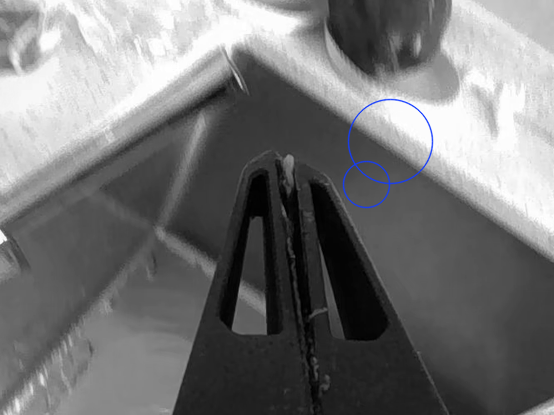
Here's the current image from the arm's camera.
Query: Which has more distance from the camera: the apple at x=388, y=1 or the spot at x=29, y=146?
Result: the apple at x=388, y=1
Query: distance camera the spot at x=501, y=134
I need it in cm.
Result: approximately 40.8 cm
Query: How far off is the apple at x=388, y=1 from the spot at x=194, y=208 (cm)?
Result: approximately 25.1 cm
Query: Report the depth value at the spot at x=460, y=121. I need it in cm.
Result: approximately 40.0 cm
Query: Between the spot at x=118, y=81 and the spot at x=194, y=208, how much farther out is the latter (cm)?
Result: approximately 21.3 cm
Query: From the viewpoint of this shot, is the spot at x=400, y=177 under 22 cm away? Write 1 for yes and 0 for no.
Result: 0
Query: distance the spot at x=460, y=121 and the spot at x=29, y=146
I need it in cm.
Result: approximately 29.7 cm
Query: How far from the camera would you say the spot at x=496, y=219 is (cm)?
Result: approximately 37.7 cm
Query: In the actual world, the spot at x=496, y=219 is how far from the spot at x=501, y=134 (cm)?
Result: approximately 7.2 cm
